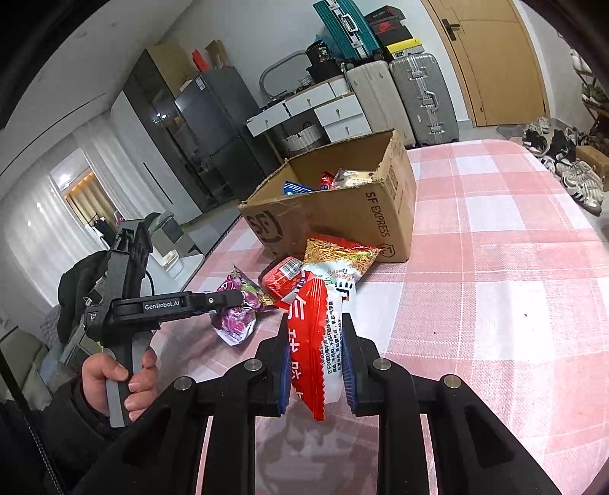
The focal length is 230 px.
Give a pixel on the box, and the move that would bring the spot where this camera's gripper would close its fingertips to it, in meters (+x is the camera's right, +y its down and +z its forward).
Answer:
[335,213], offset (0.018, -0.085, 0.091)

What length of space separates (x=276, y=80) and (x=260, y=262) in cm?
215.7

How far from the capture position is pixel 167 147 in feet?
7.03

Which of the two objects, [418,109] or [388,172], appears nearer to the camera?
[388,172]

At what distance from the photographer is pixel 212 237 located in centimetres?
213.7

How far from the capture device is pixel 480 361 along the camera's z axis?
0.423 ft

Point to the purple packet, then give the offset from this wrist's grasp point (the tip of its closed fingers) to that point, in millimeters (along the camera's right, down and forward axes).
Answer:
(235,316), offset (-89, 21, 115)

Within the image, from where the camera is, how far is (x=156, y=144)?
7.007 ft

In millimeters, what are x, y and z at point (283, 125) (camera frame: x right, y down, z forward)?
(-311, -1373, 2009)

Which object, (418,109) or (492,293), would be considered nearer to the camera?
(492,293)

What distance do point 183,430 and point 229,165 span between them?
2413 mm

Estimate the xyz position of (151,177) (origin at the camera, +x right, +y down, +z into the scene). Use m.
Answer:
(-2.298, -1.215, 2.533)

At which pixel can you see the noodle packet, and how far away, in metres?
[338, 253], 0.219 metres

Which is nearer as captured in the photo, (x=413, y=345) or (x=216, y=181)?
(x=413, y=345)

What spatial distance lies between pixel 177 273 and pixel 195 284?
0.47 meters

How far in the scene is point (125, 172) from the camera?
2.33 m

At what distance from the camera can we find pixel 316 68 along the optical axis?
4.190 ft

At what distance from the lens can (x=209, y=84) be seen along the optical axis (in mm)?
1443

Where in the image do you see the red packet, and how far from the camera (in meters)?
[283, 272], 0.269 meters

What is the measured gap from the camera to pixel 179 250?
5.514ft

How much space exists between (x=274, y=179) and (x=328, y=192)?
7.01 inches
